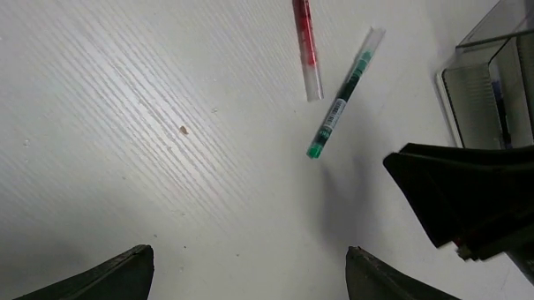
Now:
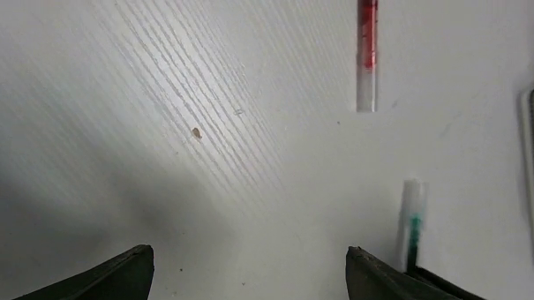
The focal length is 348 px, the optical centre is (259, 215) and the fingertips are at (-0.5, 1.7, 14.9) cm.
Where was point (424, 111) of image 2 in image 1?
[361, 95]
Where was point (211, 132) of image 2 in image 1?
[195, 129]
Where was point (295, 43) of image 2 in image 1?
[251, 51]
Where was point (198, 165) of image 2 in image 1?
[188, 157]
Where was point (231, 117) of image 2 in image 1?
[209, 115]
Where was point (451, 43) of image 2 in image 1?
[372, 40]
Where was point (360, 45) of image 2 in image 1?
[302, 48]
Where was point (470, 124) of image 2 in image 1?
[400, 102]
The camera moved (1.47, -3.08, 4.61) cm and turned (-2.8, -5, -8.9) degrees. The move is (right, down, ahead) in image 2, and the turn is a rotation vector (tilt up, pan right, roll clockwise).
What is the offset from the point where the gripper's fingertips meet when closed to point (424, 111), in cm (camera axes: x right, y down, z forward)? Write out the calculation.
Match in image 1: (361, 95)
Lens distortion: small
Without the rotation = (361, 95) rotated by (2.8, 5, 8.9) degrees = (417, 92)
Parallax in y = 92 - 111 = -19 px
Pixels from centre = 92 - 215 = -123 px
Depth = (focal length * move down - pixels from centre * move ahead) / parallax = (348 * (-3.08) - (-123) * 4.61) / (-19) = (-1071.84 - (-567.03)) / (-19) = -504.81 / (-19) = 26.6 cm
Right of the camera ≈ 12.7 cm
Down from the camera ≈ -8.0 cm
From the fingertips = (right, down, depth) - fingertips = (12.7, -8.0, 26.6) - (-0.5, 1.7, 14.9) = (13.2, -9.7, 11.7) cm
Would the fingertips close on that exact spot? no
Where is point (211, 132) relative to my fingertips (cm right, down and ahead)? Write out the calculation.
Match in image 1: (195, 129)
Lens distortion: small
Without the rotation = (195, 129) rotated by (2.8, 5, 8.9) degrees = (241, 105)
Parallax in x = 241 - 211 = 30 px
Pixels from centre = 241 - 259 = -18 px
Depth = (focal length * move right - pixels from centre * move ahead) / parallax = (348 * 1.47 - (-18) * 4.61) / 30 = (511.56 - (-82.98)) / 30 = 594.54 / 30 = 19.8 cm
Right of the camera = (x - centre x) * depth / focal length = (211 - 259) * 19.8 / 348 = -2.7 cm
Down from the camera = (y - centre y) * depth / focal length = (132 - 215) * 19.8 / 348 = -4.7 cm
From the fingertips = (right, down, depth) - fingertips = (-2.7, -4.7, 19.8) - (-0.5, 1.7, 14.9) = (-2.2, -6.4, 4.9) cm
Would the fingertips close on that exact spot? no
